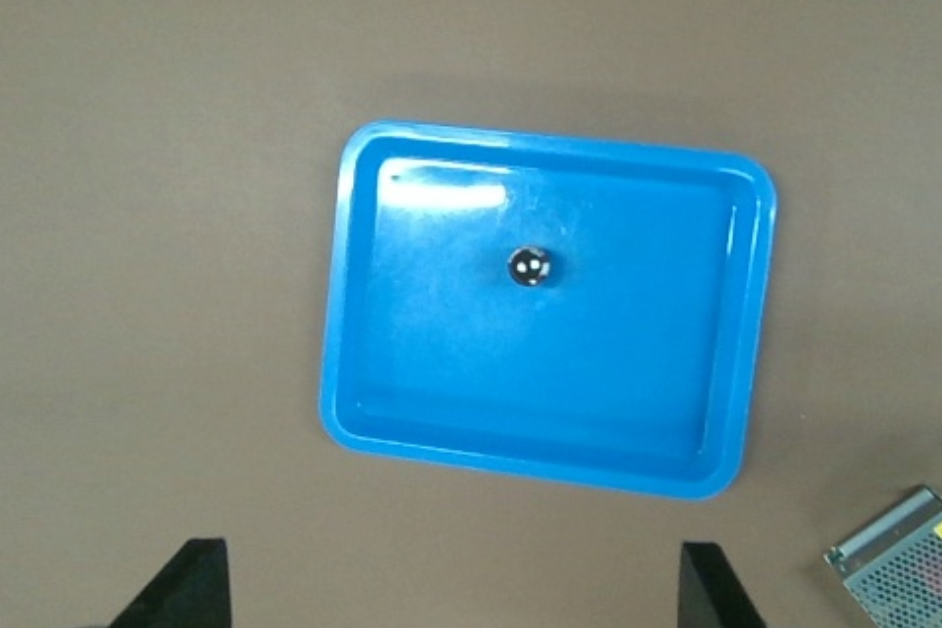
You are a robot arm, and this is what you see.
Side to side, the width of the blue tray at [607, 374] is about 34 cm.
